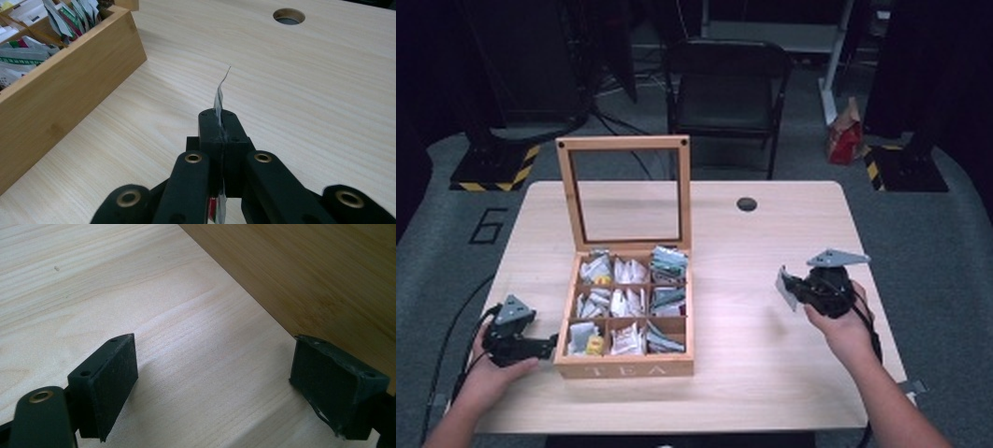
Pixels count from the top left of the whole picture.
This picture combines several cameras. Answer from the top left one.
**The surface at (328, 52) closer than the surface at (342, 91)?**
No.

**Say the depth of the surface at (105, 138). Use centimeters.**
Roughly 22.4 cm.

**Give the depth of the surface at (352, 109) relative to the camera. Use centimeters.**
Roughly 22.4 cm.

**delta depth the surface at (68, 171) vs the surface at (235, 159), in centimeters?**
Roughly 12.5 cm.

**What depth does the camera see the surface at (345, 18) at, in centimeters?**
Roughly 31.6 cm.

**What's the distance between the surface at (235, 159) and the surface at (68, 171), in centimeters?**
Roughly 19.7 cm.

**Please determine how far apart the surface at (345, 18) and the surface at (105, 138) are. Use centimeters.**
Roughly 38.9 cm.

